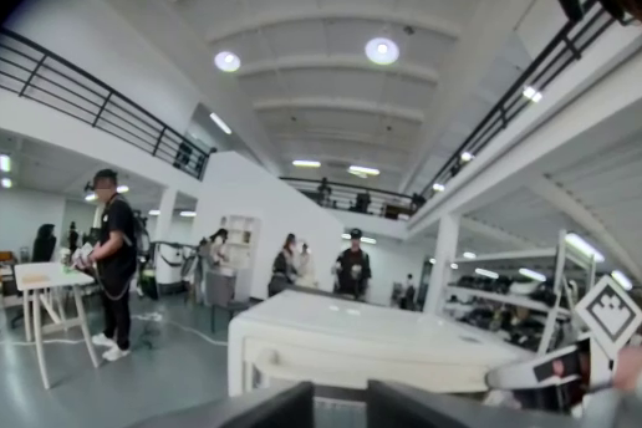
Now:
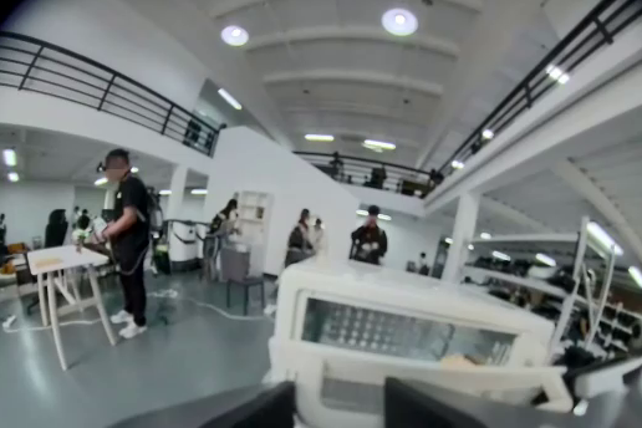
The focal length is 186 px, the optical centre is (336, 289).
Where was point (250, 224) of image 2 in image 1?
[237, 248]
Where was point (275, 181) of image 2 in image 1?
[262, 206]
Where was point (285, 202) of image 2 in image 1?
[271, 226]
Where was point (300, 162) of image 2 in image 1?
[286, 187]
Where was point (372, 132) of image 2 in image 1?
[357, 158]
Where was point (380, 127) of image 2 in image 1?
[364, 153]
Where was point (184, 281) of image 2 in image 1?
[169, 305]
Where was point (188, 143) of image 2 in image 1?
[178, 166]
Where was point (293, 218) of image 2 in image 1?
[278, 243]
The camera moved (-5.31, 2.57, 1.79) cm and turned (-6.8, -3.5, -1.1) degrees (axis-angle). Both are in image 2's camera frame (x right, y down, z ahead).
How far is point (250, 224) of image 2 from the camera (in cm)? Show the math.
Same point in image 1: (237, 248)
Lens distortion: too large to triangulate
Depth ≈ 366.9 cm
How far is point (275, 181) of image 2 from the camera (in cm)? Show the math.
Same point in image 1: (262, 206)
Lens distortion: too large to triangulate
Depth ≈ 356.5 cm
